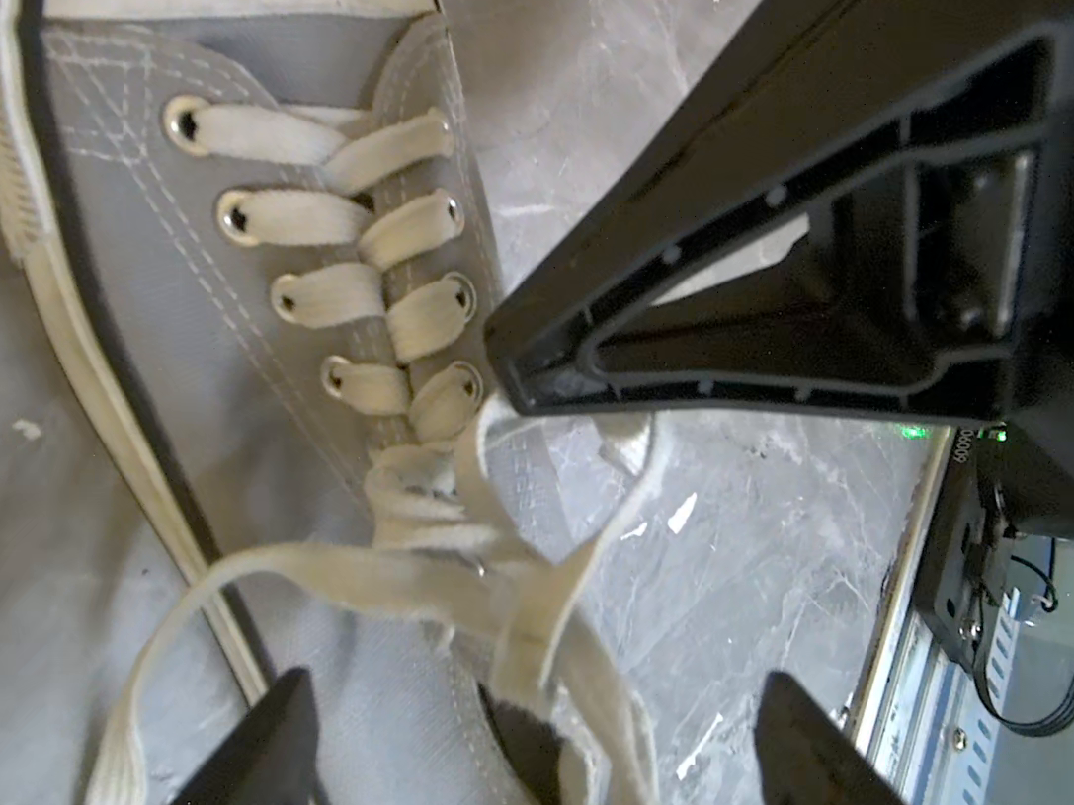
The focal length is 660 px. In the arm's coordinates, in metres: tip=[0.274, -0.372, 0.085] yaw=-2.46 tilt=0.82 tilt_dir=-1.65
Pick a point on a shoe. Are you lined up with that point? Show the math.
Shoe: at (241, 204)
Spot straight below the gripper: (385, 619)
Offset right in the picture ≈ -0.032 m
Offset up in the picture ≈ 0.073 m
Picture right, in the arm's axes = (cos(yaw), sin(yaw)) = (cos(-2.46), sin(-2.46)) = (-0.777, -0.630)
Picture up, in the arm's axes = (-sin(yaw), cos(yaw)) = (0.630, -0.777)
Move = offset right × picture right + offset up × picture up = -0.032 × (-0.777, -0.630) + 0.073 × (0.630, -0.777) = (0.071, -0.037) m
Target = tip + move = (0.274, -0.372) + (0.071, -0.037) = (0.345, -0.409) m
Distance to move = √(0.071² + (-0.037)²) = 0.080 m
Lined up (within 0.02 m)? 0.080 ≥ 0.02, so no
